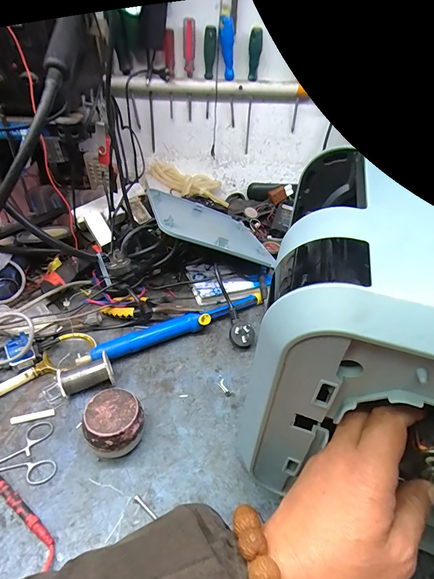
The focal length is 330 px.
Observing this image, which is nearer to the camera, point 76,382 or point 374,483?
point 374,483

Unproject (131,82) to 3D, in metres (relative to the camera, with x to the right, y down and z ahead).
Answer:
(-0.169, -0.411, 0.652)

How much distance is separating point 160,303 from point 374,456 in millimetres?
380

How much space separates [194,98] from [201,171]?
0.166 metres

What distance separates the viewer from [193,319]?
1.662 ft

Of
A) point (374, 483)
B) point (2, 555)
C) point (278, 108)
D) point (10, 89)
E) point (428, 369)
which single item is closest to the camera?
point (428, 369)

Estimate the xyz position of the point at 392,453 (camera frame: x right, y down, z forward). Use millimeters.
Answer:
(114, 106, 212)

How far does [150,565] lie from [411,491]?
183mm

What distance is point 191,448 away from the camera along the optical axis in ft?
1.239

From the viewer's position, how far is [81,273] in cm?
58.7

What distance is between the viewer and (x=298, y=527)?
21.5 centimetres

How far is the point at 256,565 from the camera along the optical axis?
0.638 ft

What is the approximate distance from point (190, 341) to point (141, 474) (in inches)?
7.94

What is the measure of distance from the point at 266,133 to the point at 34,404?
0.700 m

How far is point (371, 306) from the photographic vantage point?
0.174m

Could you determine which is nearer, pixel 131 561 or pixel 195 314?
pixel 131 561

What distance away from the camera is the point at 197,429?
0.397 m

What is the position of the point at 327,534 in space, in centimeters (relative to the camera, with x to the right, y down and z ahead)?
(6.8, 15.1, 20.2)

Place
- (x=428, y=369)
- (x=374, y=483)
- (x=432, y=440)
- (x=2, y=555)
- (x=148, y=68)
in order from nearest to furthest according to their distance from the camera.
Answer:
1. (x=428, y=369)
2. (x=374, y=483)
3. (x=432, y=440)
4. (x=2, y=555)
5. (x=148, y=68)

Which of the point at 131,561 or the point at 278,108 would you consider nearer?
the point at 131,561

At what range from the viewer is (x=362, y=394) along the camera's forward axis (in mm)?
213

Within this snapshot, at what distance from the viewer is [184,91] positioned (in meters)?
0.677

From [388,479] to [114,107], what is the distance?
703mm
